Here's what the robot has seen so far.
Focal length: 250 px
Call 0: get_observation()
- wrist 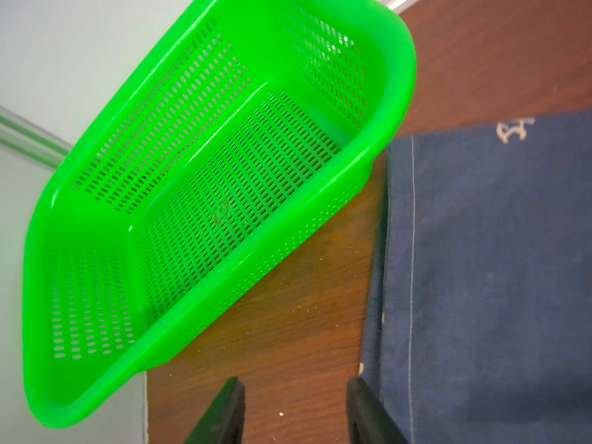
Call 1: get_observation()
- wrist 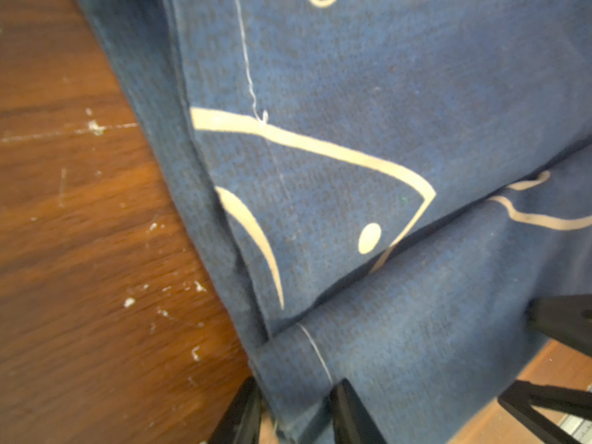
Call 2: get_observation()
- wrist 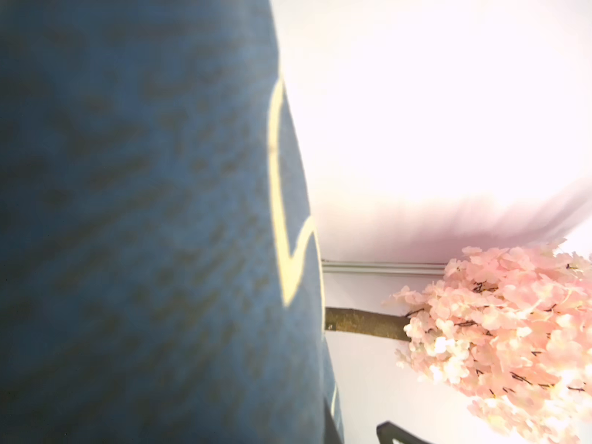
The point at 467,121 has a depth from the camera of 403 mm.
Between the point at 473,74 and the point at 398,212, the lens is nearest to the point at 473,74.
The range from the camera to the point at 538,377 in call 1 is 186 mm.
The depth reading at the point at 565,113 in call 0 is 176 mm.
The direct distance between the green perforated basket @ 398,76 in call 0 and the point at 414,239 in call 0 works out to 108 mm.
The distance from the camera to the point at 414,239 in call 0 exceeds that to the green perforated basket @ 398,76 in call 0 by 58 mm.
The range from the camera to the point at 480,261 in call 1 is 111 mm.
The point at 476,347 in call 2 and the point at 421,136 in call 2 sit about 361 mm from each other.
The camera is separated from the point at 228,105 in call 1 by 71 mm.
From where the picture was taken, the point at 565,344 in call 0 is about 144 mm away.
